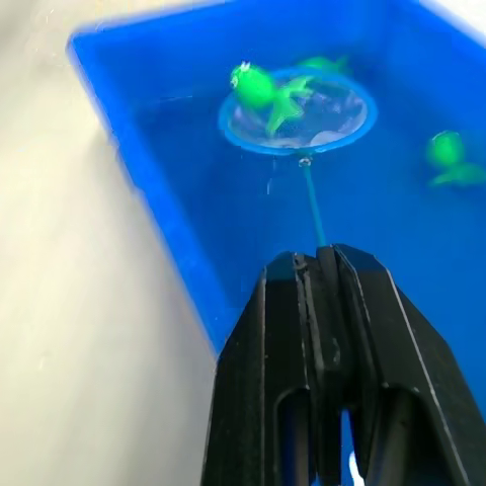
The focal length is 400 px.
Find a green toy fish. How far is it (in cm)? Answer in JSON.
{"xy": [256, 90], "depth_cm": 19.8}
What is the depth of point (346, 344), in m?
0.063
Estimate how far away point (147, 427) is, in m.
0.172
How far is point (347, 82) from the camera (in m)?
0.202
